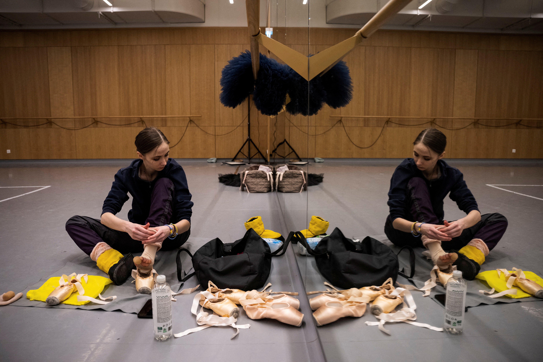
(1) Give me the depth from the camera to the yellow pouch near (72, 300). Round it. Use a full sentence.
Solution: Relative to the camera, the yellow pouch near (72, 300) sits at a depth of 157 cm.
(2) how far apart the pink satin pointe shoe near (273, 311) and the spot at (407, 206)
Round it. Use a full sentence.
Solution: Taking depth into account, the pink satin pointe shoe near (273, 311) and the spot at (407, 206) are 70 cm apart.
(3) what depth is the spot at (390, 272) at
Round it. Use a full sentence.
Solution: Measured from the camera, the spot at (390, 272) is 145 cm away.
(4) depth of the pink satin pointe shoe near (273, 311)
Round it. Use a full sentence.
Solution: In camera coordinates, the pink satin pointe shoe near (273, 311) has a depth of 144 cm.
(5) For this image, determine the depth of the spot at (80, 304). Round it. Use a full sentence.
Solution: The distance from the camera to the spot at (80, 304) is 155 cm.
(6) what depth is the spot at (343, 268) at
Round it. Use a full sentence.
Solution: The spot at (343, 268) appears at a camera distance of 150 cm.
